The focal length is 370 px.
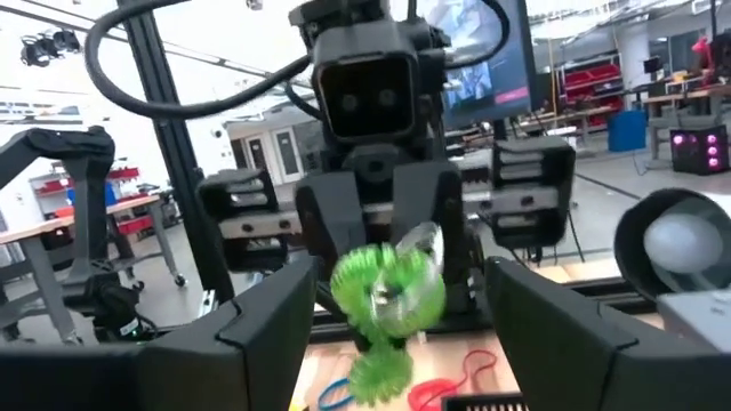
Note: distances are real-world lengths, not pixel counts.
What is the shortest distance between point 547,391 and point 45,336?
3897mm

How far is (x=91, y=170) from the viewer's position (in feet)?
2.072

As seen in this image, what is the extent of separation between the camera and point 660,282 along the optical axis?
36.8 cm

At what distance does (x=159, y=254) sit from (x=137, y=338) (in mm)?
4114

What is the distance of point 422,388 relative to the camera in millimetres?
416

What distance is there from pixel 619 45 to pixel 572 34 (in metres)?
0.566

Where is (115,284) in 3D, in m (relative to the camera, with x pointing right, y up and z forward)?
(-0.439, -0.138, 0.648)

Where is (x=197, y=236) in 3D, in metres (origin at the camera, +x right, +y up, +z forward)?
(-0.255, -0.046, 0.561)

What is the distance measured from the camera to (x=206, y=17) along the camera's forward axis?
3.847 meters

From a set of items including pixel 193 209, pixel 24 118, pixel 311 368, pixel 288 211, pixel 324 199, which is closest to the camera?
pixel 324 199

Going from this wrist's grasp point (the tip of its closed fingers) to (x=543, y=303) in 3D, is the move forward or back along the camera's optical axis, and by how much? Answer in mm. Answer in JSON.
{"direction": "back", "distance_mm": 33}

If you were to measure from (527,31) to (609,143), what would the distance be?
17.068 ft

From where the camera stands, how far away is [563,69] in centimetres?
487.6

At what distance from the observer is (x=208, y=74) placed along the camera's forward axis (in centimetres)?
405.9

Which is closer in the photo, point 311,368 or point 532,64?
point 311,368

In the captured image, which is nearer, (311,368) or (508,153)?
(508,153)

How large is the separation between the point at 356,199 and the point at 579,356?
0.356 feet

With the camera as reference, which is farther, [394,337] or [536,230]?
[536,230]

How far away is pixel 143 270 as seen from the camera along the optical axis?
4373mm

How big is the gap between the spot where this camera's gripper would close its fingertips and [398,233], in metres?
0.042

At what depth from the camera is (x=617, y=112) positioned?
4.796 m

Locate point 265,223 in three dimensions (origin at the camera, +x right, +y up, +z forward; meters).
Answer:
(-0.052, -0.009, 0.192)

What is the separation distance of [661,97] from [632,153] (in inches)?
32.26

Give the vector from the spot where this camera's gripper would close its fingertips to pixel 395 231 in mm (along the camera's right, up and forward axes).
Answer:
(2, 8, 42)

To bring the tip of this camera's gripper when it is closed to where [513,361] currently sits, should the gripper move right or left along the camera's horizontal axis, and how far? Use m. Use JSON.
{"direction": "right", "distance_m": 0.025}

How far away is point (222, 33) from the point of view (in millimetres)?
3987

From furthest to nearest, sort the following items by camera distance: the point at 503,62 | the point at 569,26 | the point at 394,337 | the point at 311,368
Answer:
the point at 569,26 > the point at 503,62 > the point at 311,368 > the point at 394,337
